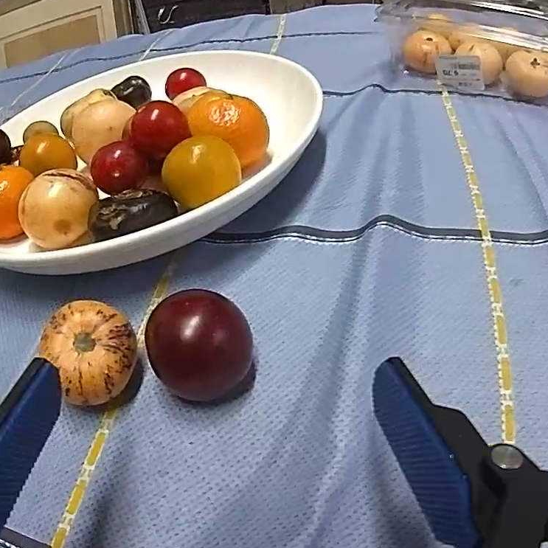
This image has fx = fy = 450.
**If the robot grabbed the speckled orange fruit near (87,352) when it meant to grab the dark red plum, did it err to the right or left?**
left

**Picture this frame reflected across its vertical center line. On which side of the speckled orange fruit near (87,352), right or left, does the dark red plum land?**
left

